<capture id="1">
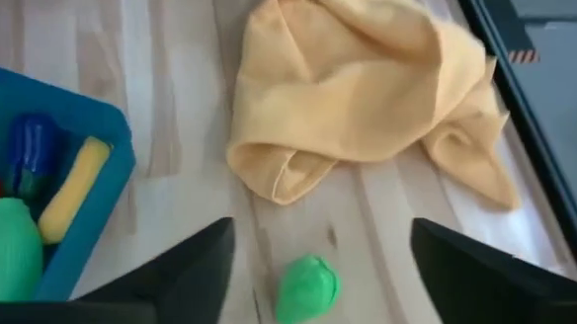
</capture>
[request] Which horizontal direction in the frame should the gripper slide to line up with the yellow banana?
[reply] Left.
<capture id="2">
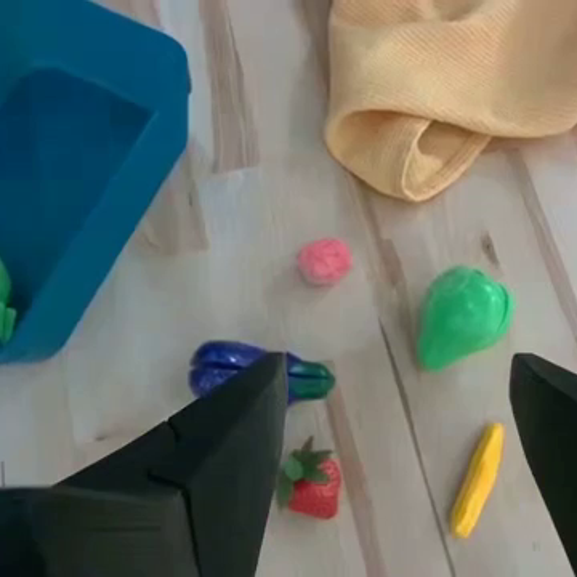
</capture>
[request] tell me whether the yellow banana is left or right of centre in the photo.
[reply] Right.
